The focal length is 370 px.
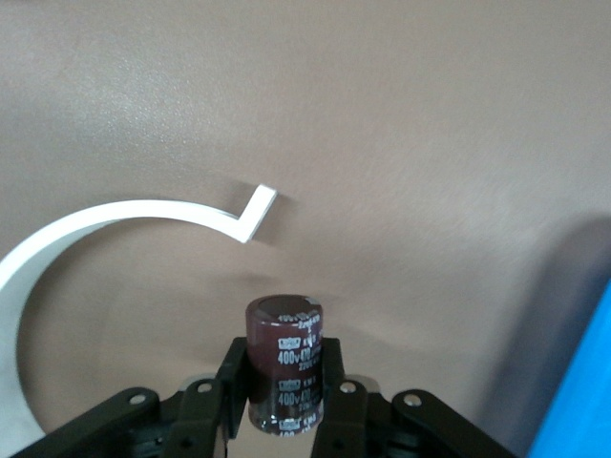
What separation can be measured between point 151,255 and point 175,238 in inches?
0.56

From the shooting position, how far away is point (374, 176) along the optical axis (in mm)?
177

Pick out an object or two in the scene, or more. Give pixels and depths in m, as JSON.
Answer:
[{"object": "capacitor", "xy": [284, 366], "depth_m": 0.130}]

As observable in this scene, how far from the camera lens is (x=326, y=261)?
181 millimetres

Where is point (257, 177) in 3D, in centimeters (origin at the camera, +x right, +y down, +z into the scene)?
(-2.4, -2.6, 17.5)

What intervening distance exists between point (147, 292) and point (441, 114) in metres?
0.165

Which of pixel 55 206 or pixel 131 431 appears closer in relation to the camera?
pixel 131 431

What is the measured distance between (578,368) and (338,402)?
0.131m

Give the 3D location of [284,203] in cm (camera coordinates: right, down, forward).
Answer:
(-1.1, -1.4, 17.7)

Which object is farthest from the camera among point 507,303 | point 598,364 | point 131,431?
point 507,303

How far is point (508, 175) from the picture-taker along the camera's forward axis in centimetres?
18.1

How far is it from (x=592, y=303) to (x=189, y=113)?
223mm

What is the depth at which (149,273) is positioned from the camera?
17.7 centimetres

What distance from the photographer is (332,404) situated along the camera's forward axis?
0.358ft

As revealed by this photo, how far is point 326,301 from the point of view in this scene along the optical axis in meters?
0.184

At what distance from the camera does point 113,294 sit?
0.177 meters

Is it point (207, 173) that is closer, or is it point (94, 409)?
point (94, 409)

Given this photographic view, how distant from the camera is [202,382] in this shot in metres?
0.121
